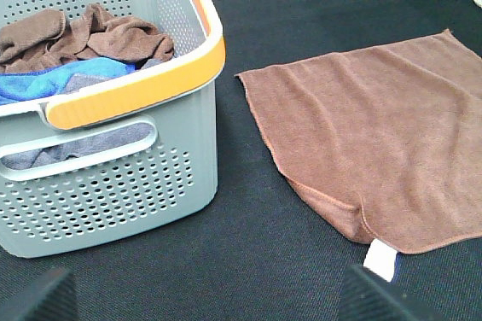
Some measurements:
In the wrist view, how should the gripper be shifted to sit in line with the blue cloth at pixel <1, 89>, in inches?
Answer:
I'd say 8.9in left and 0.2in up.
